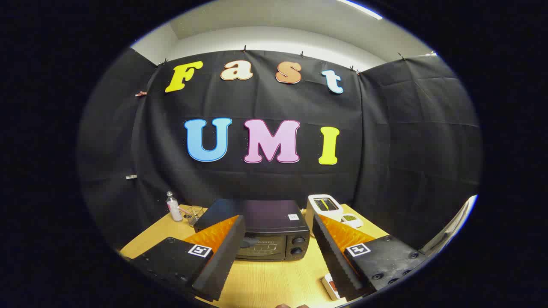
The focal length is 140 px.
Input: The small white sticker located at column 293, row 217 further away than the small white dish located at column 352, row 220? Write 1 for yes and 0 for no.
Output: 0
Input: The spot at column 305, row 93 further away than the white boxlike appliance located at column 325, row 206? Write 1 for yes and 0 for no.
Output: 1
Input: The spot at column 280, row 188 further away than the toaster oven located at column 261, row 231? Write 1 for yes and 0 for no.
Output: 1
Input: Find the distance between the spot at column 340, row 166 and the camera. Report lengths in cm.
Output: 99.2cm.
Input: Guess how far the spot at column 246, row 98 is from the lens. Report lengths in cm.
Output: 82.8cm.
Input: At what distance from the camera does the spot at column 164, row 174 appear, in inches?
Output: 27.7in.
